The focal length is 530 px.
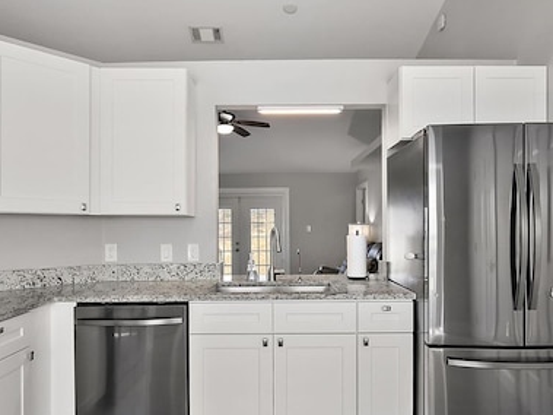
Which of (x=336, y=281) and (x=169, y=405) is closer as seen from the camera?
(x=169, y=405)

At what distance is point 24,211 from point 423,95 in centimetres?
237

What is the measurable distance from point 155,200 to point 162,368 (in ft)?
3.33

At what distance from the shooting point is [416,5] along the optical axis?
4.21 metres

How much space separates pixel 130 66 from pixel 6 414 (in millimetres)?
2214

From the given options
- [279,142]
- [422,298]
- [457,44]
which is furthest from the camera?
[279,142]

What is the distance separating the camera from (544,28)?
3.11 m

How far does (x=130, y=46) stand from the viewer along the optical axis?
4.51 meters

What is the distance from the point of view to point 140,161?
3.26 metres

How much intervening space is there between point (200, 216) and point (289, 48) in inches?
73.2

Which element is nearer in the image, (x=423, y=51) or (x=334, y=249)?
(x=423, y=51)

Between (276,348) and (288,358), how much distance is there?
84 millimetres

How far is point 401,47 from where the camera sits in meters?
4.75

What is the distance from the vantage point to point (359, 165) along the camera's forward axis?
391 inches

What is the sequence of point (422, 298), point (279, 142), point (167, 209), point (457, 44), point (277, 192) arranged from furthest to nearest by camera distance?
1. point (277, 192)
2. point (279, 142)
3. point (457, 44)
4. point (167, 209)
5. point (422, 298)

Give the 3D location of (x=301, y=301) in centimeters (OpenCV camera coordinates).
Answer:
(13, 51, 287)

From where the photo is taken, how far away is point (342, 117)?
762cm

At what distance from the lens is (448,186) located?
2.59 metres

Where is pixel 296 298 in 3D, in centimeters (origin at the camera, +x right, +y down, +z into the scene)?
(11, 50, 287)

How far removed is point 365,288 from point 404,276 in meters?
0.24

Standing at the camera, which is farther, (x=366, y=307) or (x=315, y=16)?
(x=315, y=16)

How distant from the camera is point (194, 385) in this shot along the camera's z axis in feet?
9.31

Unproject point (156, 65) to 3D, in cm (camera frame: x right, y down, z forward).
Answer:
(-81, -97, 366)
